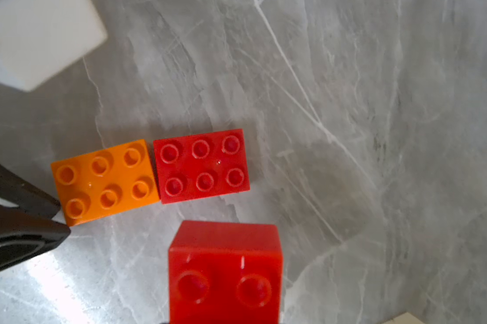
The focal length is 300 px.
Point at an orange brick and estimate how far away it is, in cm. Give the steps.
Position in the image: (103, 180)
Edges: (58, 195), (152, 171)
Size in pixels = √((152 − 58)² + (195 − 171)²) = 97 px
Physical size ≈ 4.7 cm
Depth = focal length × physical size / size in pixels = 300 × 4.7 / 97 = 14.5 cm
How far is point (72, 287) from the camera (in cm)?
17.0
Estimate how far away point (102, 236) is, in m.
0.171
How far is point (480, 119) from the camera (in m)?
0.199
